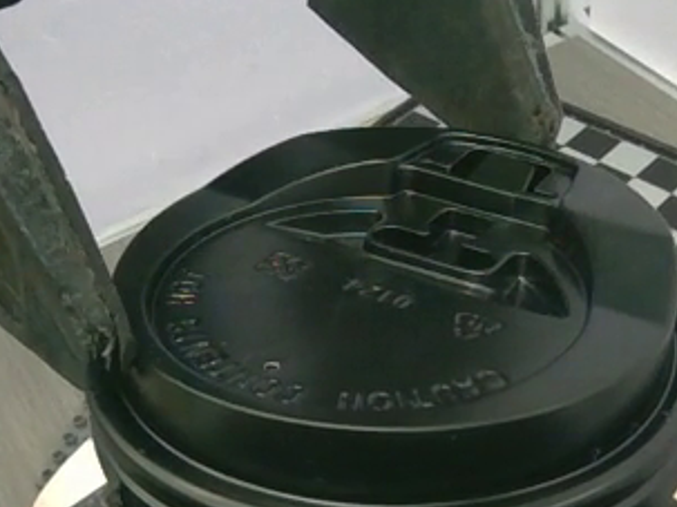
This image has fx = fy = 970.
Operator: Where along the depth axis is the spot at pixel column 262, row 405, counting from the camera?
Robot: ~0.104 metres
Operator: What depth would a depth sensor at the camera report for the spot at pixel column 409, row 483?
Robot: ~0.101 metres
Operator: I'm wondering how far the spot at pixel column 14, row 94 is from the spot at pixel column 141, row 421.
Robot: ~0.039 metres
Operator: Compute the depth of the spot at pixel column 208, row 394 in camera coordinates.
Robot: ~0.106 metres
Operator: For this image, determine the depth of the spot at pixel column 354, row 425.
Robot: ~0.101 metres
